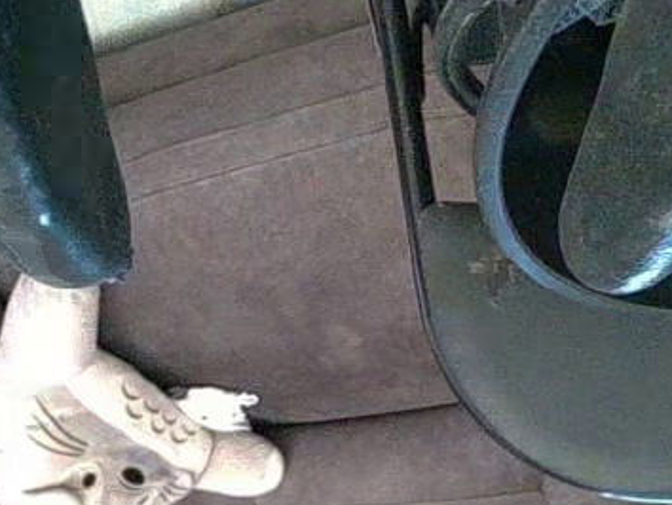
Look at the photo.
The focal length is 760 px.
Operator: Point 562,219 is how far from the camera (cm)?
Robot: 11.1 cm
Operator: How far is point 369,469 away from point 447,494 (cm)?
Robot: 8.3 cm
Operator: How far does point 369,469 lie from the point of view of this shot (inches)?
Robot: 30.0 in
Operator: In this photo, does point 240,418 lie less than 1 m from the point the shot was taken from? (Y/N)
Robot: Y
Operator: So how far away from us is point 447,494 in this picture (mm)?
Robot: 733 mm
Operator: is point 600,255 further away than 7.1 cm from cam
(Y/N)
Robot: Y
